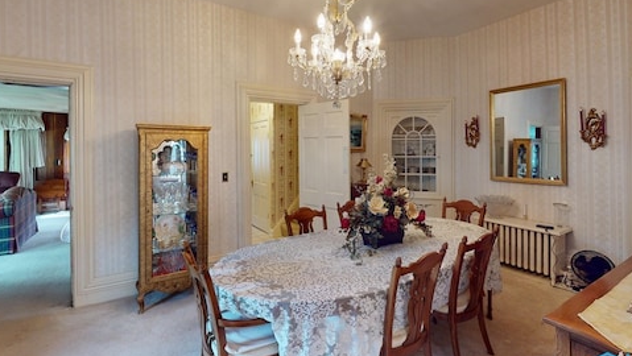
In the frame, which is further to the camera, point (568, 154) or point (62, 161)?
point (62, 161)

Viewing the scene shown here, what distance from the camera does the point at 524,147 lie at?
429 cm

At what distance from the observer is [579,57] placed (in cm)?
378

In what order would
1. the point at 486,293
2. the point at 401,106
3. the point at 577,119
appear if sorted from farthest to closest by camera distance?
the point at 401,106
the point at 577,119
the point at 486,293

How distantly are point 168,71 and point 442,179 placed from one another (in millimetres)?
3756

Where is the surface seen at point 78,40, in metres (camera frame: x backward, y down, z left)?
(-3.02, -1.19, 2.06)

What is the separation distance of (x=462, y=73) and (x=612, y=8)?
161 centimetres

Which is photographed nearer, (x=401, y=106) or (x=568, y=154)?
(x=568, y=154)

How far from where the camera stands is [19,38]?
9.06ft

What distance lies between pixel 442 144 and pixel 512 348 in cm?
305

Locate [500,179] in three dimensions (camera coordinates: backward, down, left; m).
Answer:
(-4.51, 0.03, -2.25)

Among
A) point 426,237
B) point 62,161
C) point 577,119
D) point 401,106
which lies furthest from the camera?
point 62,161

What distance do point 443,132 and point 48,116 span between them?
9.20 metres

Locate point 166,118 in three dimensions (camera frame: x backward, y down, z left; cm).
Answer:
(-351, -60, 149)

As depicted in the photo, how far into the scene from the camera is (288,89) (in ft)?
14.4

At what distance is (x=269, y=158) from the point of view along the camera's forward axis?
19.6 feet

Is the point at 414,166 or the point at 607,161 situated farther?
the point at 414,166

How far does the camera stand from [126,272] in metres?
3.34

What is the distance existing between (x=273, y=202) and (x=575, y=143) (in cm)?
411

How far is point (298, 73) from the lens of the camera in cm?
446

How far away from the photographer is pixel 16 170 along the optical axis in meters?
8.21

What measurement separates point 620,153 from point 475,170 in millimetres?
1509

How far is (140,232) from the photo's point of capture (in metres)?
3.08
